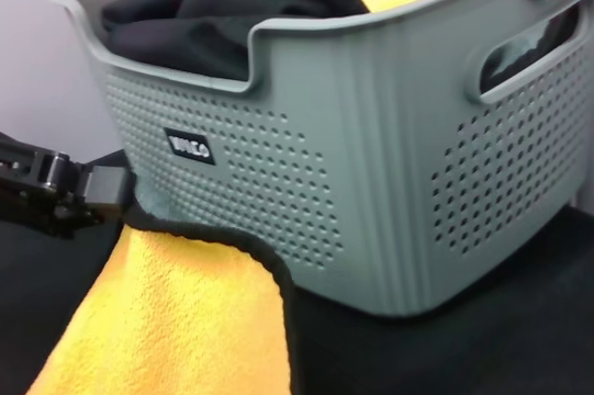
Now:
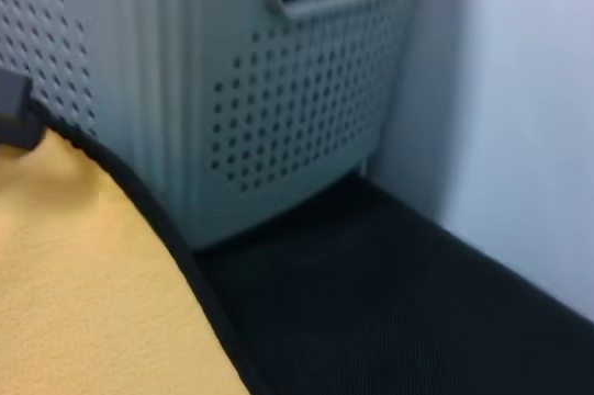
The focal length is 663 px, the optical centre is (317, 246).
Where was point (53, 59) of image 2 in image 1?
[299, 178]
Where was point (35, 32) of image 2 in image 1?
[284, 160]
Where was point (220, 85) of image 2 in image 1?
[435, 173]
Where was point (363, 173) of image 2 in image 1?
[574, 205]
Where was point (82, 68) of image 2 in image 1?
[324, 185]
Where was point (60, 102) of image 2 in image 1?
[308, 208]
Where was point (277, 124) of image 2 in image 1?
[488, 189]
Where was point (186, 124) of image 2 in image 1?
[411, 212]
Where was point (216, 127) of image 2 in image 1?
[436, 207]
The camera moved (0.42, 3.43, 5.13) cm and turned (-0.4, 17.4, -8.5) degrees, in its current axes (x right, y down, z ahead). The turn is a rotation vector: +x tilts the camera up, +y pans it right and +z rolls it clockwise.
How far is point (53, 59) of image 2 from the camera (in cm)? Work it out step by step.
Same point in image 1: (299, 178)
Lens distortion: small
With the camera's turn undone = (299, 178) rotated by (0.4, -17.4, 8.5) degrees = (102, 152)
Disparity in y = 152 - 59 = 93 px
Pixels from centre = 152 - 246 = -94 px
Depth = (focal length · move down - pixels from centre · move ahead) / disparity = (663 · 3.43 - (-94) · 5.13) / 93 = (2274.09 - (-482.22)) / 93 = 2756.31 / 93 = 29.6 cm
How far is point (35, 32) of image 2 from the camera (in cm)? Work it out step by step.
Same point in image 1: (284, 160)
Lens distortion: small
With the camera's turn undone = (284, 160) rotated by (0.4, -17.4, 8.5) degrees = (88, 130)
Disparity in y = 130 - 32 = 98 px
Pixels from centre = 130 - 246 = -116 px
Depth = (focal length · move down - pixels from centre · move ahead) / disparity = (663 · 3.43 - (-116) · 5.13) / 98 = (2274.09 - (-595.08)) / 98 = 2869.17 / 98 = 29.3 cm
